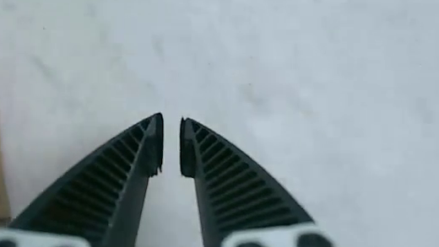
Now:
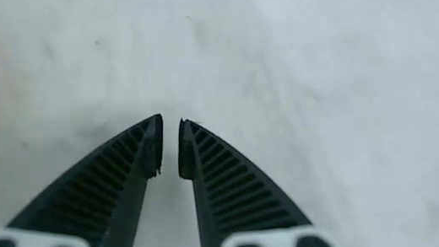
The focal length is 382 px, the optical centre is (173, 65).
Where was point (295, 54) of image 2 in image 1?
[288, 174]
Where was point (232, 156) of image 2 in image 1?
on the gripper
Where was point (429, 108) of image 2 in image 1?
[416, 228]
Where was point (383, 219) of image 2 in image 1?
out of view
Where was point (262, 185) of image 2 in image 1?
on the gripper
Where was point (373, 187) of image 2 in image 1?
out of view
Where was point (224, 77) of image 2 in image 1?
hidden
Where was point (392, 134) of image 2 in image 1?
out of view
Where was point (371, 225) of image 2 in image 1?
out of view
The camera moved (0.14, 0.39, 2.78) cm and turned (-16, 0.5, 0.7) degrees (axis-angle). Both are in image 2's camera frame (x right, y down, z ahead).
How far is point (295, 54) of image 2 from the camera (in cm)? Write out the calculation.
In image 1: (288, 174)
Lens distortion: small
With the camera's turn undone = (288, 174) rotated by (16, -0.5, -0.7) degrees = (281, 63)
Parallax in x = 281 - 295 = -14 px
Pixels from centre = 281 - 173 = 108 px
Depth = (focal length · move right - pixels from centre · move ahead) / parallax = (382 · 0.14 - 108 · 2.78) / (-14) = (53.48 - 300.24) / (-14) = -246.76 / (-14) = 17.6 cm
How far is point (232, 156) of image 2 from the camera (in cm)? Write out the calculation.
In image 1: it moves with the camera, so can't triangulate
Depth ≈ 11.0 cm
